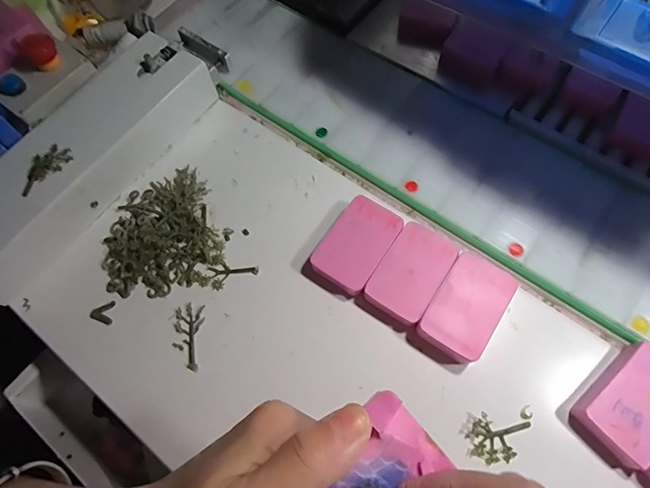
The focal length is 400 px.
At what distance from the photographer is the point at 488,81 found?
38.4 cm

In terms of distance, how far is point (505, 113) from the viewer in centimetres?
37.2

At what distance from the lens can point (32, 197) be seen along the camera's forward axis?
1.018ft

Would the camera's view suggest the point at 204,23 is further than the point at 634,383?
Yes

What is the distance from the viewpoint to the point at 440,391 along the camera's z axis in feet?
0.933

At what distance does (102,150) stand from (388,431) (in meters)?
0.302

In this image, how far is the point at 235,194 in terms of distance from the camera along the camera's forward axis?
1.161ft

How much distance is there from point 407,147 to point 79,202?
277 millimetres

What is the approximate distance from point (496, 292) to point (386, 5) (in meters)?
0.323

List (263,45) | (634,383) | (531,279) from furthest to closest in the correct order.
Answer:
(263,45) > (531,279) > (634,383)

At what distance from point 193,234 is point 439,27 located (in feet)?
1.024

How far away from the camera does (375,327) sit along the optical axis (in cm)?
30.3

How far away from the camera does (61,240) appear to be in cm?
33.2

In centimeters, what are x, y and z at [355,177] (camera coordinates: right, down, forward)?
(2.7, -5.9, 35.8)

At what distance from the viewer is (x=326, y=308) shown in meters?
0.309

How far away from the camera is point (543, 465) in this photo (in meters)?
0.263

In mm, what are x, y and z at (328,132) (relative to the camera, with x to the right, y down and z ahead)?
(3, -100, 364)

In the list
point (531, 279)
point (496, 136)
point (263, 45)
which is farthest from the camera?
point (263, 45)

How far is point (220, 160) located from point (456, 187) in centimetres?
20.8

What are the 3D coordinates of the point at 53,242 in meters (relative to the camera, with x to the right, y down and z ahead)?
(-0.220, -0.001, 0.327)

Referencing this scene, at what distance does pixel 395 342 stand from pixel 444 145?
0.174 m

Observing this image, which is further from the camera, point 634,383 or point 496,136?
point 496,136

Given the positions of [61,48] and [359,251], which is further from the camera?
[61,48]
